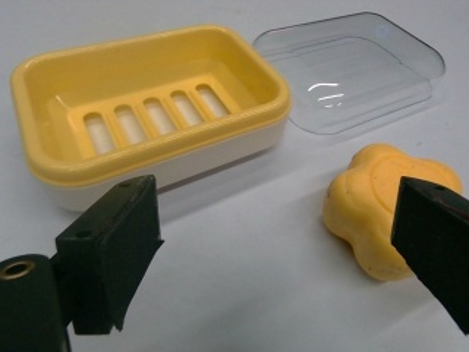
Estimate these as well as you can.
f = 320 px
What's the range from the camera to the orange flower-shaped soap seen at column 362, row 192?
About 13.4 centimeters from the camera.
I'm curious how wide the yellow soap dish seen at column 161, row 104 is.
About 12.6 centimeters across.
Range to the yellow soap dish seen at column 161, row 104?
Roughly 19.2 centimeters from the viewpoint.
